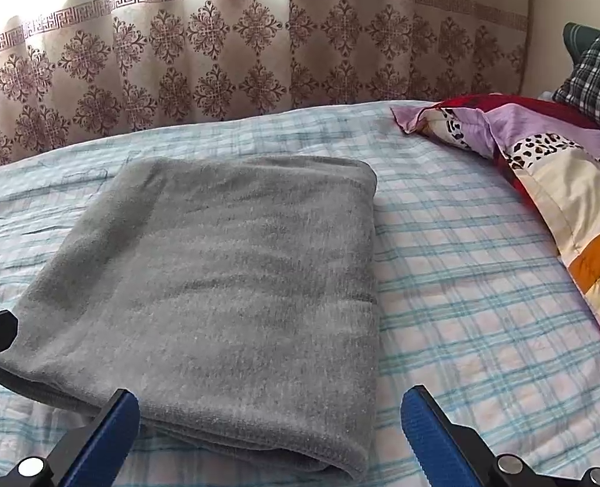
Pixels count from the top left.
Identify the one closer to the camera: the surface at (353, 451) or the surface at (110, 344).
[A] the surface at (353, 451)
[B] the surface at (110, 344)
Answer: A
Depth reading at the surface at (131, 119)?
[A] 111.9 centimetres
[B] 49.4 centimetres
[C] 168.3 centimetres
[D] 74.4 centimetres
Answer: D
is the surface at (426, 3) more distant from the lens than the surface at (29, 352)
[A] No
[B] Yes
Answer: B
